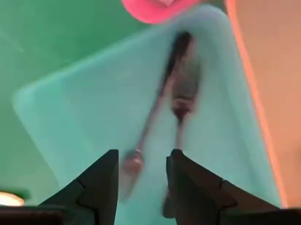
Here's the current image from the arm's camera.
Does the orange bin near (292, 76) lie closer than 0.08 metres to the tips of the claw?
No.

